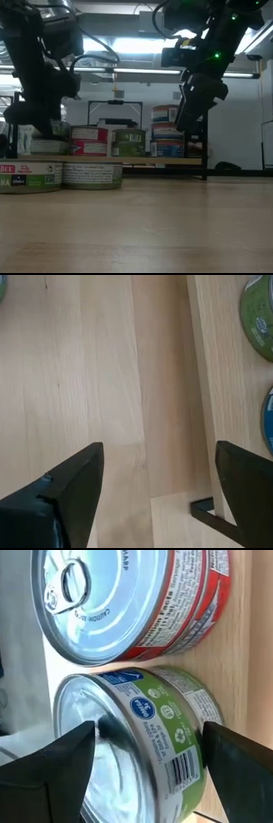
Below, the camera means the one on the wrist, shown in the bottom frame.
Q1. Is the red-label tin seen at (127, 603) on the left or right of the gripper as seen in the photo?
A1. left

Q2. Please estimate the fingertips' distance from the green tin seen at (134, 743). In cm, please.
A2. 2

